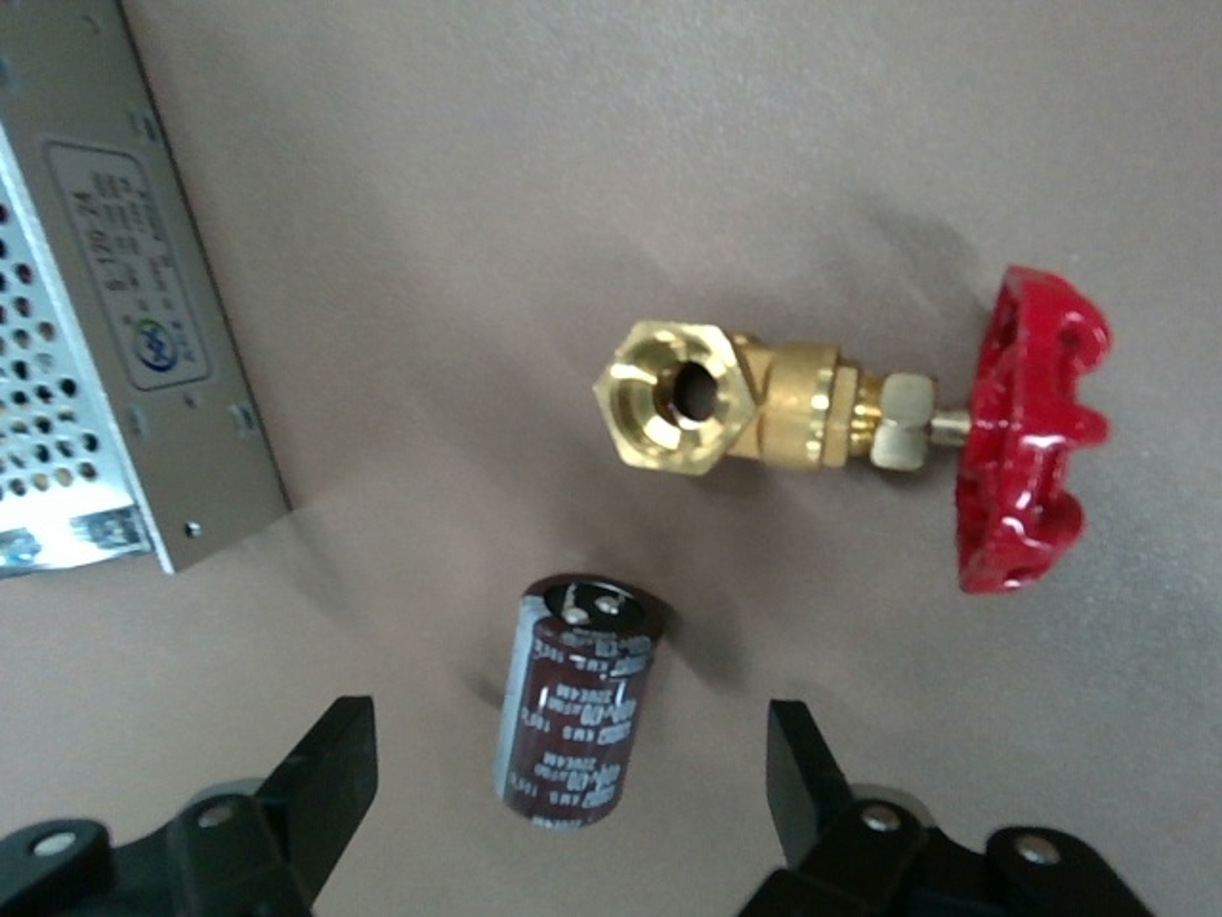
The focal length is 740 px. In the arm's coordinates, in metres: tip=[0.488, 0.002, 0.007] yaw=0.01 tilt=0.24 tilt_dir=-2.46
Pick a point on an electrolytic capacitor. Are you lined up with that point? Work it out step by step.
Electrolytic capacitor: at (587, 629)
Going straight down, the gripper lands at: (570, 746)
Offset right in the picture ≈ 0.007 m
Offset up in the picture ≈ 0.034 m
Picture right, in the arm's axes = (cos(yaw), sin(yaw)) = (cos(0.01), sin(0.01)) = (1.000, 0.010)
Picture up, in the arm's axes = (-sin(yaw), cos(yaw)) = (-0.010, 1.000)
Move = offset right × picture right + offset up × picture up = 0.007 × (1.000, 0.010) + 0.034 × (-0.010, 1.000) = (0.007, 0.034) m
Goal = tip + move = (0.488, 0.002) + (0.007, 0.034) = (0.495, 0.036) m
Length of the move = √(0.007² + 0.034²) = 0.035 m
Lined up (within 0.02 m)? 0.035 ≥ 0.02, so no
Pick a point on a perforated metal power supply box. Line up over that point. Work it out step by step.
Perforated metal power supply box: at (134, 447)
Going straight down, the gripper lands at: (570, 746)
Offset right in the picture ≈ -0.077 m
Offset up in the picture ≈ 0.072 m
Picture right, in the arm's axes = (cos(yaw), sin(yaw)) = (cos(0.01), sin(0.01)) = (1.000, 0.010)
Picture up, in the arm's axes = (-sin(yaw), cos(yaw)) = (-0.010, 1.000)
Move = offset right × picture right + offset up × picture up = -0.077 × (1.000, 0.010) + 0.072 × (-0.010, 1.000) = (-0.078, 0.071) m
Goal = tip + move = (0.488, 0.002) + (-0.078, 0.071) = (0.410, 0.073) m
Length of the move = √((-0.078)² + 0.071²) = 0.105 m
Lined up before moving (within 0.02 m)? 0.105 ≥ 0.02, so no
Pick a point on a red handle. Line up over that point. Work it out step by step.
Red handle: at (1045, 339)
Going straight down, the gripper lands at: (570, 746)
Offset right in the picture ≈ 0.078 m
Offset up in the picture ≈ 0.091 m
Picture right, in the arm's axes = (cos(yaw), sin(yaw)) = (cos(0.01), sin(0.01)) = (1.000, 0.010)
Picture up, in the arm's axes = (-sin(yaw), cos(yaw)) = (-0.010, 1.000)
Move = offset right × picture right + offset up × picture up = 0.078 × (1.000, 0.010) + 0.091 × (-0.010, 1.000) = (0.077, 0.092) m
Goal = tip + move = (0.488, 0.002) + (0.077, 0.092) = (0.565, 0.094) m
Length of the move = √(0.077² + 0.092²) = 0.120 m
Lined up before moving (within 0.02 m)? 0.120 ≥ 0.02, so no
